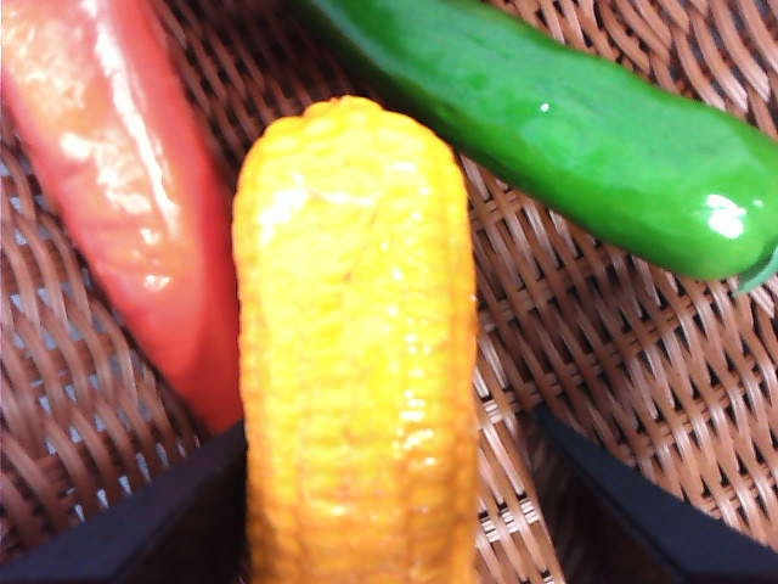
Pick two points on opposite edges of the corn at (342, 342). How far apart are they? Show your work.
Real size ≈ 4.4 cm
Edge pixels: (240, 348), (477, 336)
Apparent size = √((477 - 240)² + (348 - 336)²) = 237 px
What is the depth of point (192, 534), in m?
0.089
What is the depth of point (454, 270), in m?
0.099
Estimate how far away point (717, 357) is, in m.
0.140
